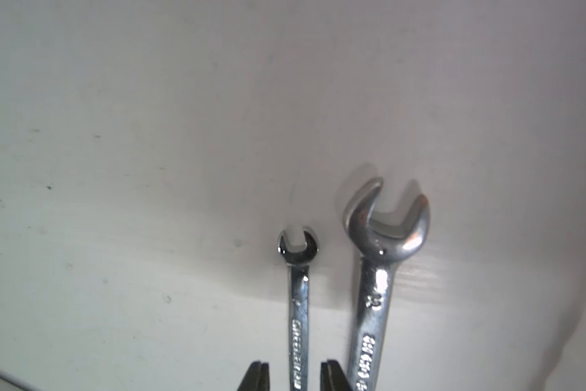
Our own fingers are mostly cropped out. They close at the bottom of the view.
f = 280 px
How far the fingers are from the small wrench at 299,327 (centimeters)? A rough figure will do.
2cm

